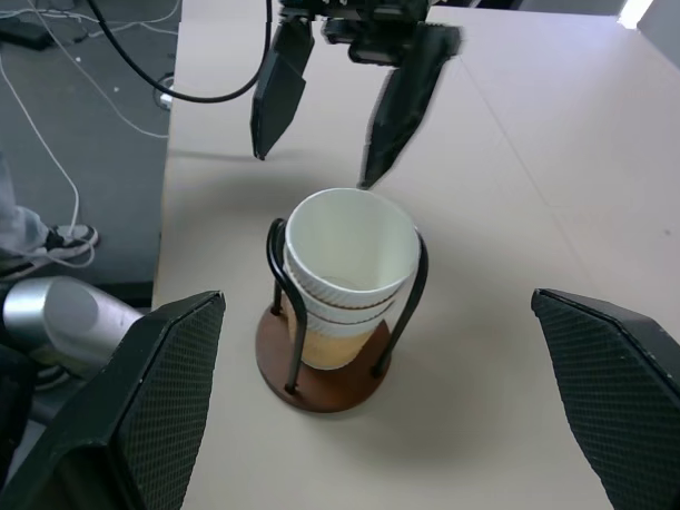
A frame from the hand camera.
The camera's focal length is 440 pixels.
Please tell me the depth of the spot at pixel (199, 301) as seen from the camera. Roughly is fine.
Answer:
9 cm
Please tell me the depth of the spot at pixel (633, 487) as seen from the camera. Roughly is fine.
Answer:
7 cm
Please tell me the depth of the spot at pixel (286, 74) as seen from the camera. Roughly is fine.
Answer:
24 cm
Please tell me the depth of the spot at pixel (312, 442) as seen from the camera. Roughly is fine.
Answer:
29 cm
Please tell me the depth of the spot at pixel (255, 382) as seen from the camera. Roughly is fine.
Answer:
31 cm
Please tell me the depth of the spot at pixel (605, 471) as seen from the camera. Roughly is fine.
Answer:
7 cm
